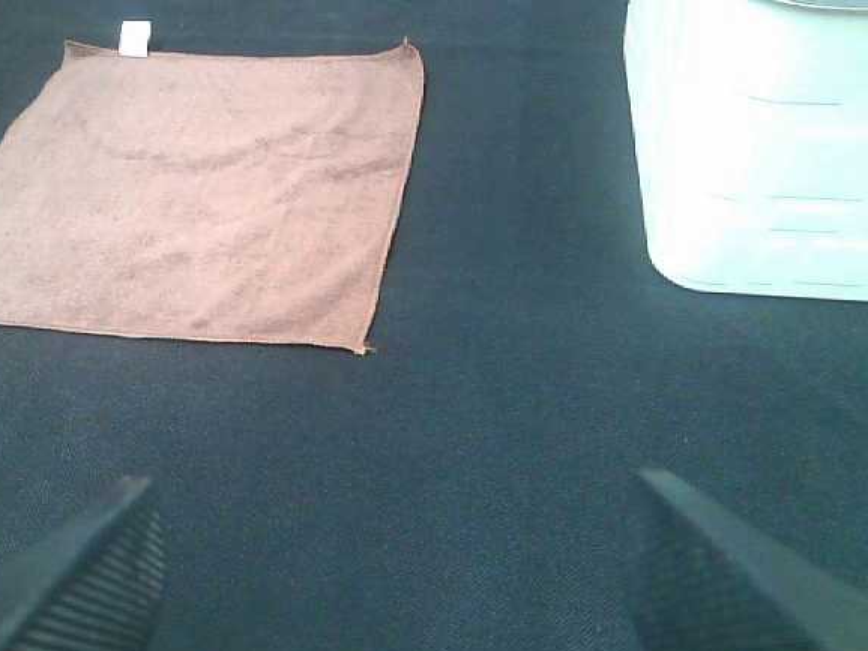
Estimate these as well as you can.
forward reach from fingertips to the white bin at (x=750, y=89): 27 cm
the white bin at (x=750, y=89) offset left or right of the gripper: right by 17 cm
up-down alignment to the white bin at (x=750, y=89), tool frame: up by 5 cm
